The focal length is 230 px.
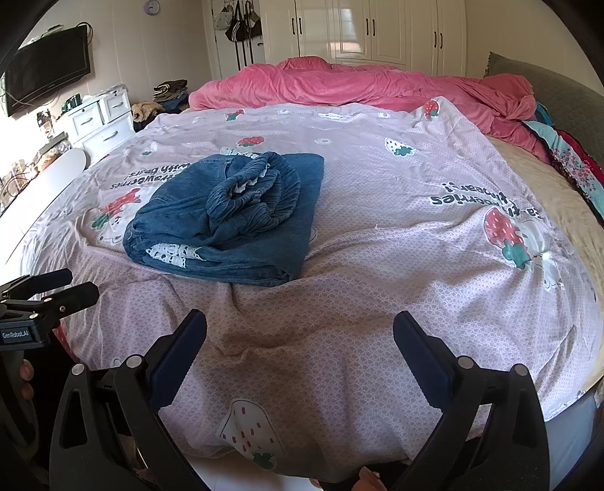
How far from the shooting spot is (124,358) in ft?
0.480

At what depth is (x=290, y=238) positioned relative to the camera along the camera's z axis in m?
0.198

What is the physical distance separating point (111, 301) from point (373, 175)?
372 millimetres

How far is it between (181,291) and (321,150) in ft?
1.058

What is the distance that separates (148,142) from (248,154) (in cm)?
42.1

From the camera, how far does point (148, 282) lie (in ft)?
0.623

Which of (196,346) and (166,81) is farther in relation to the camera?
(166,81)

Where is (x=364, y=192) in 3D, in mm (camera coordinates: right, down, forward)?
(83, -72, 286)

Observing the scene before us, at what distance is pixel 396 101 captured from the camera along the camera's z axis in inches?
25.17

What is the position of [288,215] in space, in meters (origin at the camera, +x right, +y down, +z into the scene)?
(-0.011, -0.031, 0.222)

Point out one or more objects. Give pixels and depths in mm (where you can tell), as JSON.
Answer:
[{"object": "rumpled pink duvet", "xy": [359, 82], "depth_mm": 653}, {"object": "white dresser", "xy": [98, 116]}]

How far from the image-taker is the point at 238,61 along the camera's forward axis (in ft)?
7.968

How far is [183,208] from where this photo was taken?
0.186m

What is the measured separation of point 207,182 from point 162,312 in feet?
0.491

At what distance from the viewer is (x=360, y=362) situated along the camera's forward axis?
0.132m

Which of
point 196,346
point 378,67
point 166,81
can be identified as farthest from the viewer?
point 166,81

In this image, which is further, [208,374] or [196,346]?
[208,374]

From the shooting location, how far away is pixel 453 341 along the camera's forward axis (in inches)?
5.10
